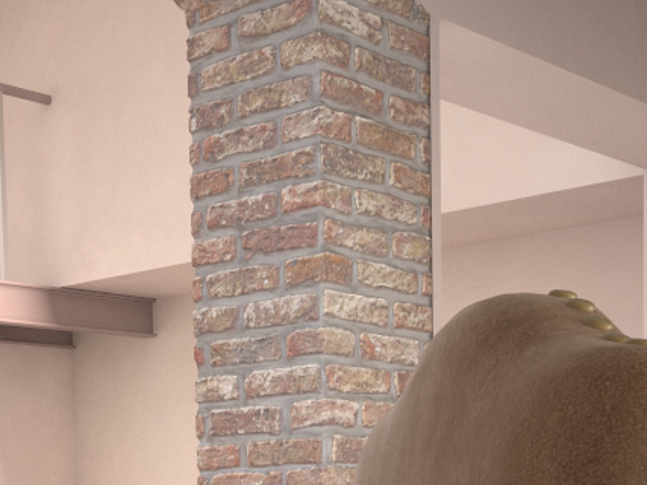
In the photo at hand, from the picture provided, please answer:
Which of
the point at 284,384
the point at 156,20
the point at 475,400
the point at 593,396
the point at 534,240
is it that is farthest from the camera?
the point at 156,20

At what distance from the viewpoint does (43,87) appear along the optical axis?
7.49 m

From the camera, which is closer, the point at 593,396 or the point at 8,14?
the point at 593,396

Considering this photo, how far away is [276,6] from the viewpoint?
326 cm

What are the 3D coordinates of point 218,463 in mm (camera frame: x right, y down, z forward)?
(-242, 502, 3206)

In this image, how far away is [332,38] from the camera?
321 cm

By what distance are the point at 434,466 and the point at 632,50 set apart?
3.62 metres

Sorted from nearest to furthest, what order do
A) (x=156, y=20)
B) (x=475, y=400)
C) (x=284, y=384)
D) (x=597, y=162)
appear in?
1. (x=475, y=400)
2. (x=284, y=384)
3. (x=597, y=162)
4. (x=156, y=20)

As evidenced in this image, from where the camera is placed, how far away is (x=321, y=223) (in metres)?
3.11

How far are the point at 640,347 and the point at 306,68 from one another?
2523 millimetres

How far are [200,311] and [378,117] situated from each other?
0.59 m

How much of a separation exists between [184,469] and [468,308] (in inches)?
265

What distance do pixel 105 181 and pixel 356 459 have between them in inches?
167

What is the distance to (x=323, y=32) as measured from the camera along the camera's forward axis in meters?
3.19

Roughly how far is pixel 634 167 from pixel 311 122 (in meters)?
2.40

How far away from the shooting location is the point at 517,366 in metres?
0.77

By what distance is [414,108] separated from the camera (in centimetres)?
342

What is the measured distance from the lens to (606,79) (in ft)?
13.6

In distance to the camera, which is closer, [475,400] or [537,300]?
[475,400]

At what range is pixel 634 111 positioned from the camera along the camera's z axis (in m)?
4.41

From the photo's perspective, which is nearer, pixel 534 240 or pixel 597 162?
pixel 597 162

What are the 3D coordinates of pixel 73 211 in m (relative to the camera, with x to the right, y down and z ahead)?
(-1.28, -0.15, 7.24)

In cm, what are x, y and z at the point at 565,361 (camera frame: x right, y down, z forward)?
(12, 6, 72)
